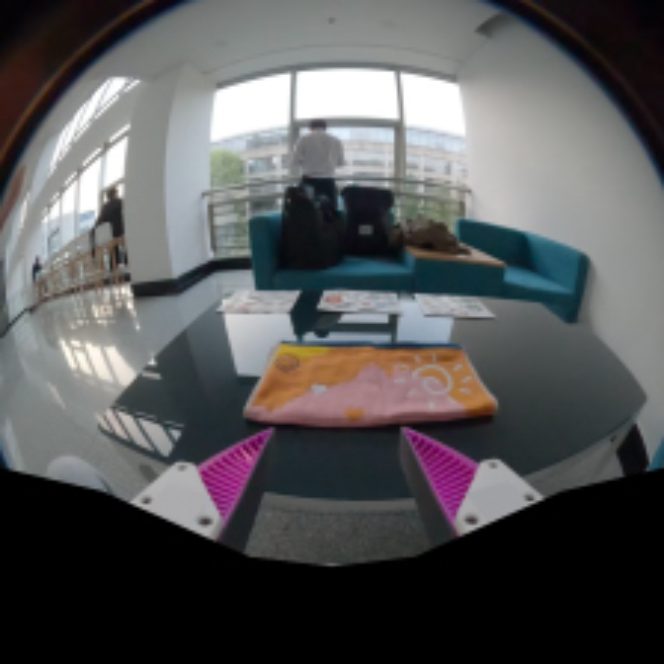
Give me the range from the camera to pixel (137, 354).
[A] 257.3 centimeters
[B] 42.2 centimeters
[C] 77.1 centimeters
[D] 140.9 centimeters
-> [D] 140.9 centimeters
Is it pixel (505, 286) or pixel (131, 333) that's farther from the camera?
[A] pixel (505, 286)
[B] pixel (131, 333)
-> [B] pixel (131, 333)
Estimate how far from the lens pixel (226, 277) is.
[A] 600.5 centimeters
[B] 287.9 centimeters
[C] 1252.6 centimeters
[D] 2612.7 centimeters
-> [B] 287.9 centimeters
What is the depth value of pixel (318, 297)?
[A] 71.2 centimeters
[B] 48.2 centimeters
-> [A] 71.2 centimeters
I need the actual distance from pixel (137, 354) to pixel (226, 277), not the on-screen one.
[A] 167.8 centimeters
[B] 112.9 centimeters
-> [A] 167.8 centimeters
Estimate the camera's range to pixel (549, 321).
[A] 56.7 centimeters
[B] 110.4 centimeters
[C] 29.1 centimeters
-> [A] 56.7 centimeters
